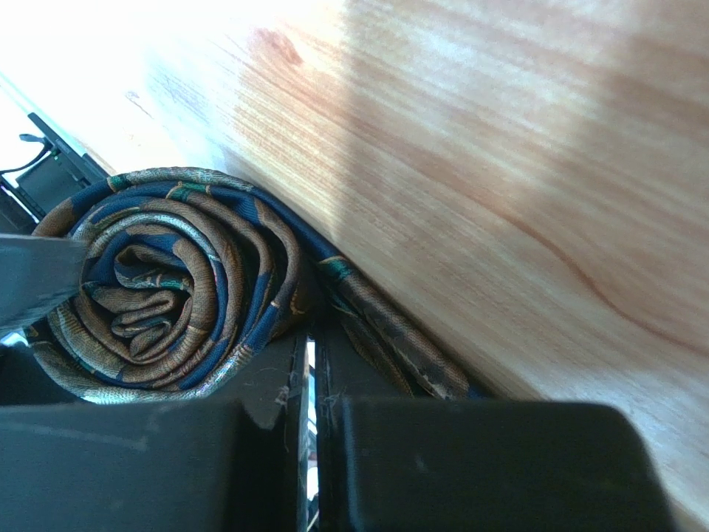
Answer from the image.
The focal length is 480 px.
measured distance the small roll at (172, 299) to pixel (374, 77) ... 9 cm
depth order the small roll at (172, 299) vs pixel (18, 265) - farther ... the small roll at (172, 299)
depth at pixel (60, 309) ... 12 cm
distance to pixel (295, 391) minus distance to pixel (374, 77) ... 2 cm
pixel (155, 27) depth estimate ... 10 cm
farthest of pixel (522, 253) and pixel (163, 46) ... pixel (163, 46)
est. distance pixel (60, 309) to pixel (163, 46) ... 7 cm
